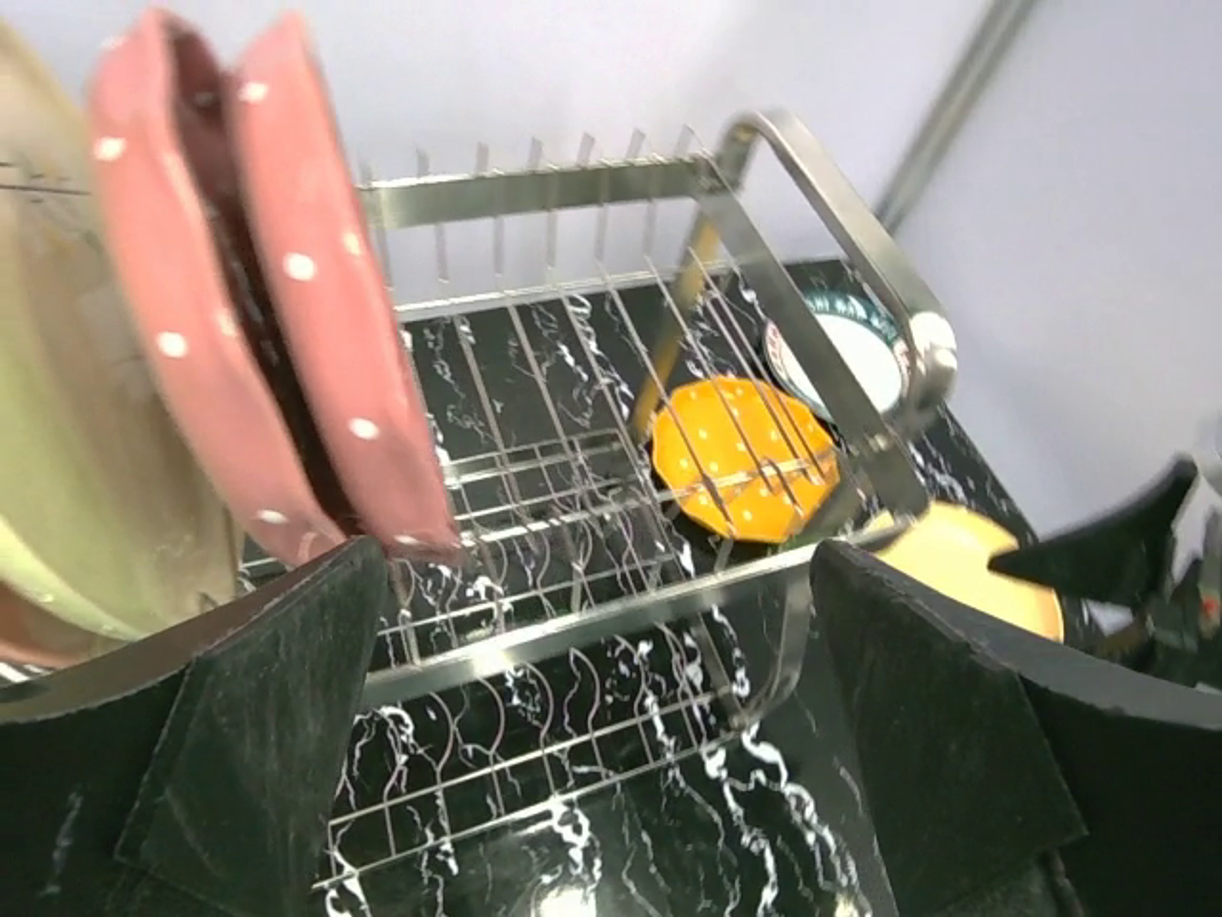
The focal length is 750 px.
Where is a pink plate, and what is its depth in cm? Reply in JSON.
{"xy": [308, 220], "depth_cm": 19.0}
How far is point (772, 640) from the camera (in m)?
0.68
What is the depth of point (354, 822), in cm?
54.2
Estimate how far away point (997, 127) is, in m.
0.77
